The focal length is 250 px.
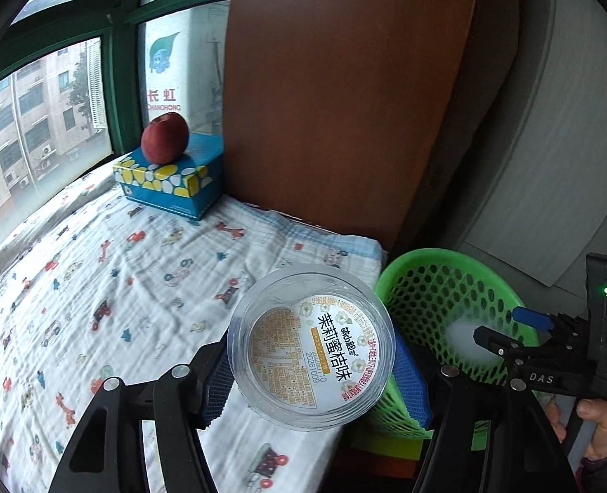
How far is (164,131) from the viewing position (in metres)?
0.331

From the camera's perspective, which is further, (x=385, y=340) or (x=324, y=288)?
(x=324, y=288)

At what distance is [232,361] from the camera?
0.091 metres

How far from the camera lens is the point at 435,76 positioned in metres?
0.206

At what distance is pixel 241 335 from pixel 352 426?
0.384 meters

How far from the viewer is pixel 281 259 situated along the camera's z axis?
350 mm

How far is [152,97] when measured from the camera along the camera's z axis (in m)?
0.730

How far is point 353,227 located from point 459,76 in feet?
0.884

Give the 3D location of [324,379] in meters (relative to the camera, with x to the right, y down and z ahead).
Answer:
(0.008, 0.054, 0.093)

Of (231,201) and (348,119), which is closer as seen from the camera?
(348,119)

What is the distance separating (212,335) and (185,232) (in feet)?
0.622

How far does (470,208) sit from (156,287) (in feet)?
2.242

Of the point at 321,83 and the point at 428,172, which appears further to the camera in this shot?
the point at 428,172

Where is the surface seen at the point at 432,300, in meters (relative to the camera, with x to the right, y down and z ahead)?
(0.213, 0.089, 0.375)

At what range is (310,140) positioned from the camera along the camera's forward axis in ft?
1.053

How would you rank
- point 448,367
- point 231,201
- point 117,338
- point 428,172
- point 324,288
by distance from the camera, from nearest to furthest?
point 448,367
point 324,288
point 117,338
point 428,172
point 231,201

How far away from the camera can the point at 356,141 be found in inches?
11.74

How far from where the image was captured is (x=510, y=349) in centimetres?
13.8

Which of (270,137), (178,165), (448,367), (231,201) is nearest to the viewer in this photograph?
(448,367)

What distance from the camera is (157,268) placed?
325 mm

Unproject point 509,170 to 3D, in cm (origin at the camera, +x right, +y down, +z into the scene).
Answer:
(44.0, -17.1, 39.5)

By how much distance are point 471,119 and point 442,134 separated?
1.046 ft

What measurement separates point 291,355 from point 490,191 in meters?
0.578
